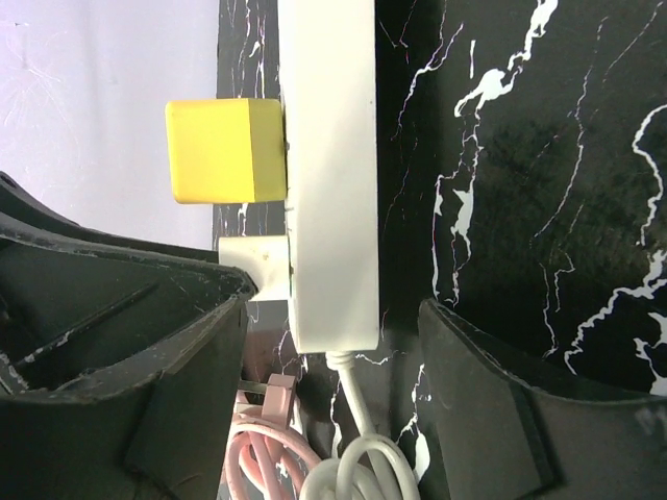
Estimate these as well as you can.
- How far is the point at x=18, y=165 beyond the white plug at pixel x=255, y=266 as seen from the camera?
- Around 22.5 cm.
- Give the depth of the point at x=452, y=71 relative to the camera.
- Around 13.4 cm.
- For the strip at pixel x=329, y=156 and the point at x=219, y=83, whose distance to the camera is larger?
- The point at x=219, y=83.
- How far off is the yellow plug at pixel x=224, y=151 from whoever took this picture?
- Around 15.8 cm.
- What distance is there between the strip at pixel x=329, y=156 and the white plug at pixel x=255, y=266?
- Around 5.5 cm.
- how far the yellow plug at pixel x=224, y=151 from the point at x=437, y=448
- Around 14.0 cm.
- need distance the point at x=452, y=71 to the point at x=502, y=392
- Around 10.4 cm.
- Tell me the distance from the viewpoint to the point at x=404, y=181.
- Around 15.9 cm.
